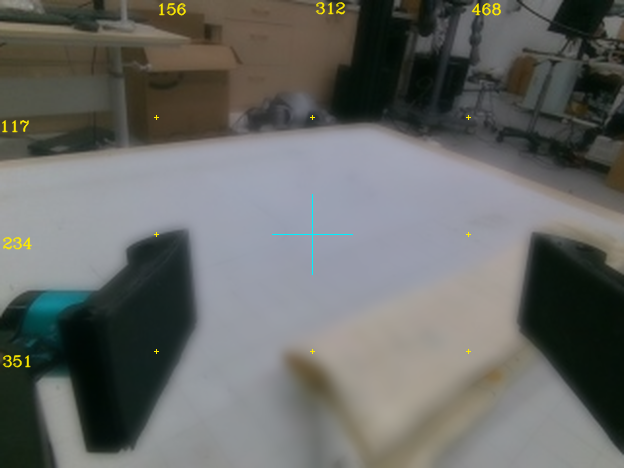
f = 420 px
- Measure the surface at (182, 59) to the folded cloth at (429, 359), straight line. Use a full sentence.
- Between the surface at (182, 59) and the folded cloth at (429, 359), the distance is 240 centimetres.
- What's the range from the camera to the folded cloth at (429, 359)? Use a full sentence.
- From the viewpoint of this photo, the folded cloth at (429, 359) is 21 centimetres away.
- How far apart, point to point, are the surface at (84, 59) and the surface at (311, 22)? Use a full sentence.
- Going straight from the surface at (84, 59) to the surface at (311, 22) covers 164 centimetres.
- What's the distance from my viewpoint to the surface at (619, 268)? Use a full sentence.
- The depth of the surface at (619, 268) is 32 centimetres.
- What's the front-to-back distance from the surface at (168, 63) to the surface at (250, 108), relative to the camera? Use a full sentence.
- With the surface at (168, 63) set to zero depth, the surface at (250, 108) sits at 88 centimetres.
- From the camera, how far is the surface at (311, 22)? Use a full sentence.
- The depth at the surface at (311, 22) is 314 centimetres.
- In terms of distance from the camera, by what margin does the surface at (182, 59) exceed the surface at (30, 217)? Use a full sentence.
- The distance from the camera to the surface at (182, 59) exceeds that to the surface at (30, 217) by 194 centimetres.
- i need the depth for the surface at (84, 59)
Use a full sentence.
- The camera is separated from the surface at (84, 59) by 220 centimetres.
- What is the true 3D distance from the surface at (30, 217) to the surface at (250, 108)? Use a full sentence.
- The surface at (30, 217) and the surface at (250, 108) sit about 294 centimetres from each other.
